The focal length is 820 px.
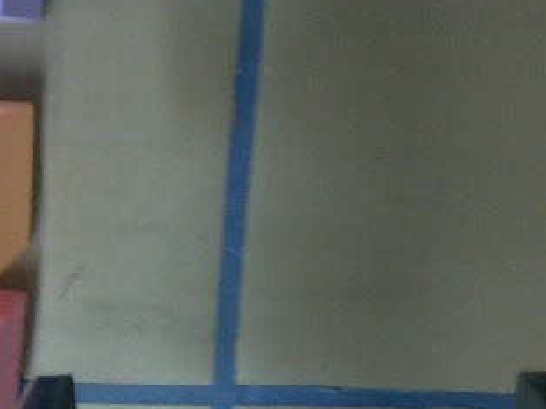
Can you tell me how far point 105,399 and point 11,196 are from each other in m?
0.109

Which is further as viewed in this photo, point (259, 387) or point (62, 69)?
point (259, 387)

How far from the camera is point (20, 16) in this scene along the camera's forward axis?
0.289m

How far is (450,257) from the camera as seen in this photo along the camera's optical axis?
14.24 inches

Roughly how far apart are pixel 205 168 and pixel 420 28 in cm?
10.6

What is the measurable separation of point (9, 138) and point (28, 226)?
54 mm

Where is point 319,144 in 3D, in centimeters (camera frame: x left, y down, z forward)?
(-1.9, -2.6, 34.7)

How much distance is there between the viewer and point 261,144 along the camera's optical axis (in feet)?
1.133

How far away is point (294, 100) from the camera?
1.122 ft

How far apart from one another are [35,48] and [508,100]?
197 mm

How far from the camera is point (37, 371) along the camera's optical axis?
362 millimetres

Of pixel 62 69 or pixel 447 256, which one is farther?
pixel 447 256

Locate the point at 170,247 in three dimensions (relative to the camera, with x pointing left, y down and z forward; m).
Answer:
(0.044, 0.019, 0.353)

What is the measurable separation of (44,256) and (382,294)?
0.487 ft

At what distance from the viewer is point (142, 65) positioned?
335 mm

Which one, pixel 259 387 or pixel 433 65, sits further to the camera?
pixel 259 387

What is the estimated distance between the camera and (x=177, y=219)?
0.350 metres

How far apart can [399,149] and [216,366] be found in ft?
0.411

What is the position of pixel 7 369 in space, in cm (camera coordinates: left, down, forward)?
(11.0, 6.8, 33.4)

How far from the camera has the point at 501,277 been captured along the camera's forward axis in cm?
36.5

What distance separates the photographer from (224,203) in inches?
13.78
